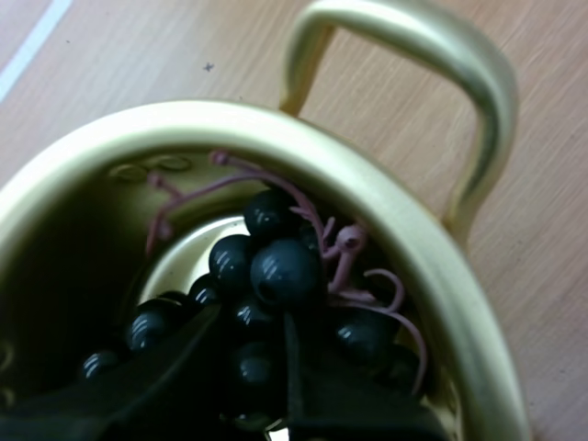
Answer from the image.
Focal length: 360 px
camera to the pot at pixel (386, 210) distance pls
Somewhere near 77 millimeters.
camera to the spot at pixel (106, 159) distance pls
Somewhere near 100 millimeters.
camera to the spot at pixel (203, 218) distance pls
Somewhere near 157 millimeters.
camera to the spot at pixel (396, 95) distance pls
Somewhere near 152 millimeters.
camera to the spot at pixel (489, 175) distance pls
Somewhere near 68 millimeters.
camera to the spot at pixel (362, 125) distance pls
Somewhere near 154 millimeters.
